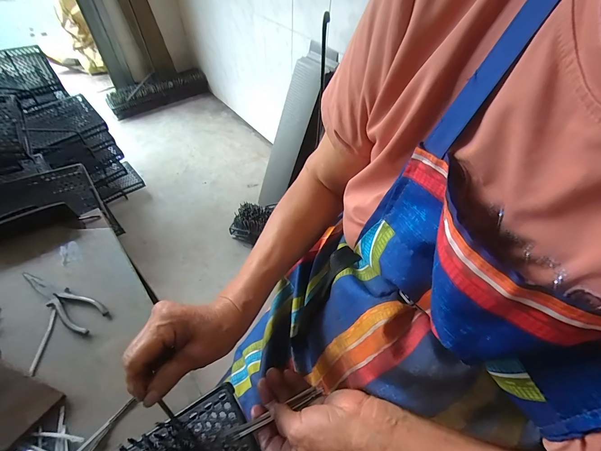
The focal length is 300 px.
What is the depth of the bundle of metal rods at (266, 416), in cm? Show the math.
Edge pixels: (225, 439), (322, 389)
Real size parallel to the image plane ≈ 11.7 cm
Apparent size = √((322 - 225)² + (439 - 389)²) = 109 px
Distance from the camera = focal length × real size / apparent size = 300 × 11.7 / 109 = 32.2 cm
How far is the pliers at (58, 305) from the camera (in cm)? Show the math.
Edge pixels: (23, 277), (110, 314)
Real size parallel to the image plane ≈ 15.9 cm
Apparent size = √((110 - 23)² + (314 - 277)²) = 95 px
Distance from the camera = focal length × real size / apparent size = 300 × 15.9 / 95 = 50.2 cm
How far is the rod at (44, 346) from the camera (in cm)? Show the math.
Edge pixels: (55, 309), (31, 376)
Real size parallel to the image plane ≈ 11.2 cm
Apparent size = √((55 - 31)² + (376 - 309)²) = 71 px
Distance from the camera = focal length × real size / apparent size = 300 × 11.2 / 71 = 47.3 cm
